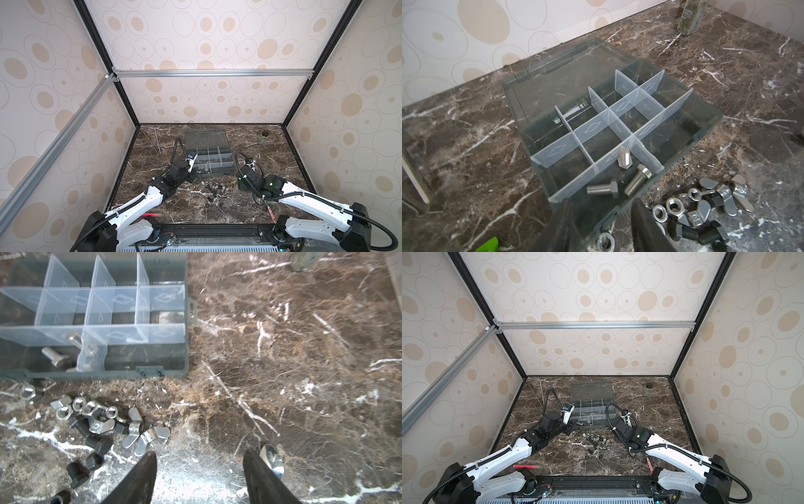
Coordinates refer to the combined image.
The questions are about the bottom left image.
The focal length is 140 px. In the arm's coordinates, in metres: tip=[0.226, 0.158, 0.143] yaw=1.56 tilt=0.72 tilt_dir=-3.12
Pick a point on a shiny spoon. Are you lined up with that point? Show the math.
Shiny spoon: at (271, 459)
Going straight down, the gripper lands at: (201, 433)
Offset right in the image ≈ 0.099 m
Offset up in the image ≈ -0.032 m
Image right, in the arm's axes = (cos(yaw), sin(yaw)) = (cos(1.56), sin(1.56)) = (0.011, 1.000)
Image up, in the arm's axes = (-sin(yaw), cos(yaw)) = (-1.000, 0.011)
Move = offset right × image right + offset up × image up = 0.099 × (0.011, 1.000) + (-0.032) × (-1.000, 0.011) = (0.033, 0.099) m
Goal = tip + move = (0.226, 0.158) + (0.033, 0.099) = (0.259, 0.257) m
Length of the move = √(0.033² + 0.099²) = 0.104 m
Lined up (within 0.02 m)? 0.104 ≥ 0.02, so no
